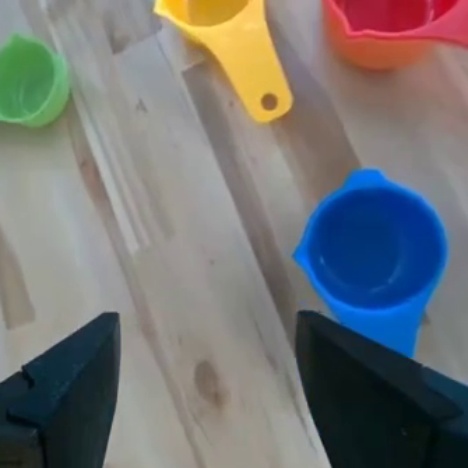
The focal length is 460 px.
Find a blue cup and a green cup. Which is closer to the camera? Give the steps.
Blue cup: pixel (372, 252), depth ≈ 29.6 cm
Green cup: pixel (11, 90), depth ≈ 37.0 cm
Compare the depths: 29.6 < 37.0
Answer: blue cup
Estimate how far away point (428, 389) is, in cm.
6.8
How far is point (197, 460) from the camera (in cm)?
32.8
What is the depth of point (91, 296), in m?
0.357
